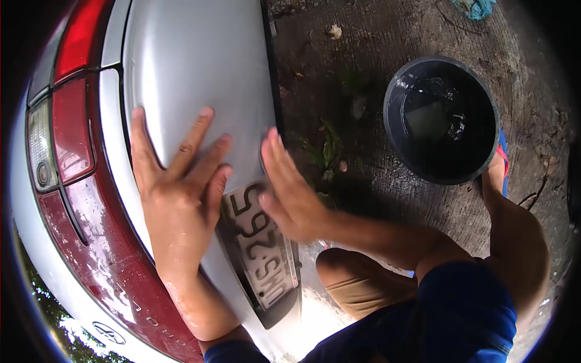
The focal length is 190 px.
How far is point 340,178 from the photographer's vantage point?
0.771m

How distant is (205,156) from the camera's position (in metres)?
0.178

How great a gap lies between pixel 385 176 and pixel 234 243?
55.7 centimetres

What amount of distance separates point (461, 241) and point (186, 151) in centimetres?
82.2

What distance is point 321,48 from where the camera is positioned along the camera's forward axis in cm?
57.8

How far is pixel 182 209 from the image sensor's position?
14.4cm

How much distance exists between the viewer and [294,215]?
26.3 cm

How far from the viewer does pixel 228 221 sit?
0.303 meters

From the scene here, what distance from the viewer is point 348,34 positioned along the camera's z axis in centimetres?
48.1

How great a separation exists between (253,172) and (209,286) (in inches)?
7.28

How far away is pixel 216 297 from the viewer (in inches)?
9.20

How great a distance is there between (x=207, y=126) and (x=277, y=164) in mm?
123

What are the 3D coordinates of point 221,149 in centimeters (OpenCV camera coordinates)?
(-8.5, -4.0, 19.5)

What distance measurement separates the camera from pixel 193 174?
16.0 centimetres

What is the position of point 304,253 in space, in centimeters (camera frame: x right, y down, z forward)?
(4.7, 44.5, 115.6)

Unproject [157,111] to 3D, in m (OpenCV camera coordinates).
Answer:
(-0.177, -0.093, 0.175)
